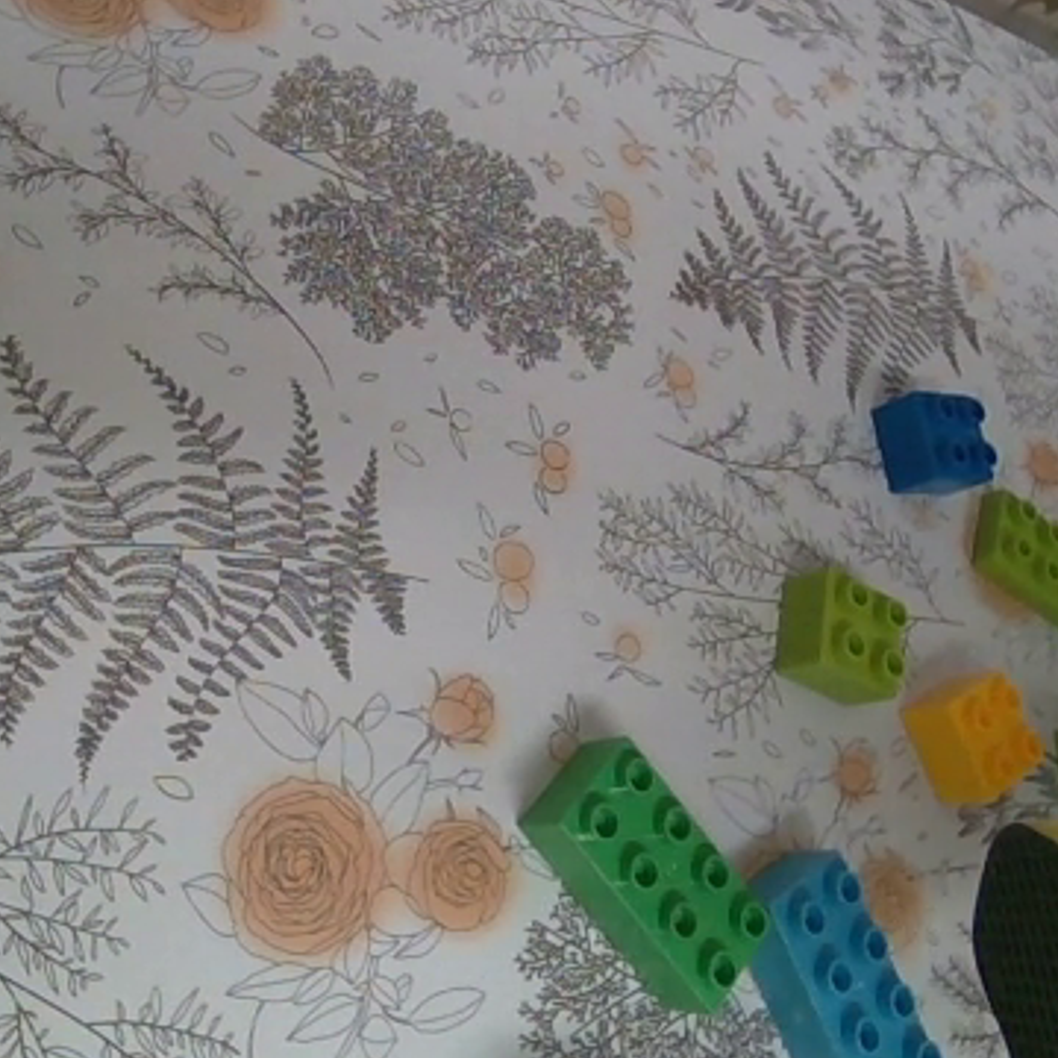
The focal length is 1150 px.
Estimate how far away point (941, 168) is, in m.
0.475
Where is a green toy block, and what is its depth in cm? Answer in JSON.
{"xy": [659, 889], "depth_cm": 28.3}
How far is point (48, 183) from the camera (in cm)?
28.5
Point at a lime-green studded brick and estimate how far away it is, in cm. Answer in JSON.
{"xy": [841, 630], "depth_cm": 33.6}
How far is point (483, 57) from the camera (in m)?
0.369
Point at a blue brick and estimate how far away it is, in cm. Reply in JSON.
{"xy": [841, 1003], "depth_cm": 29.8}
